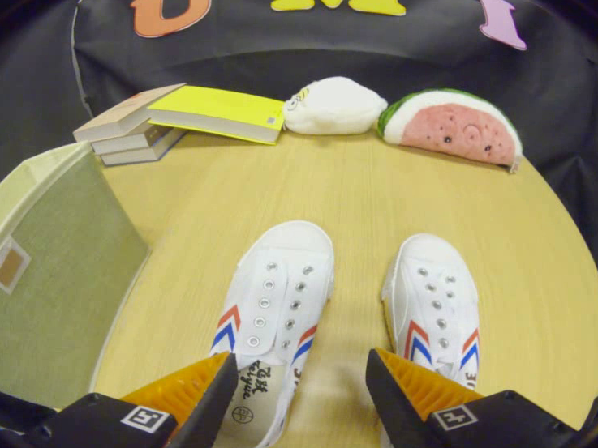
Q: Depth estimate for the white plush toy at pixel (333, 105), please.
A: 0.419 metres
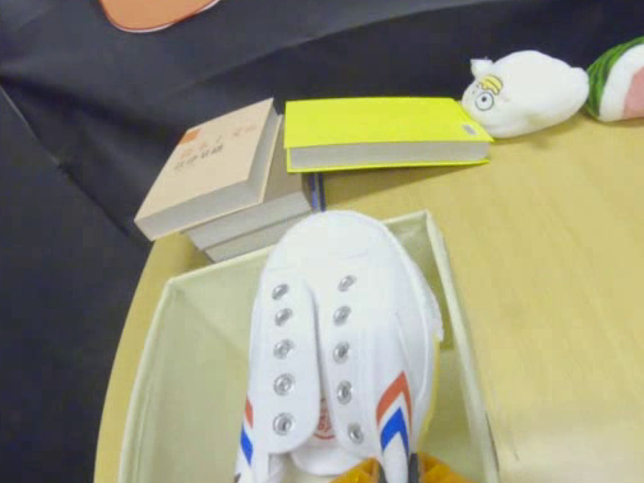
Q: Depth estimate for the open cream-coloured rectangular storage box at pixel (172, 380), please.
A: 0.268 metres
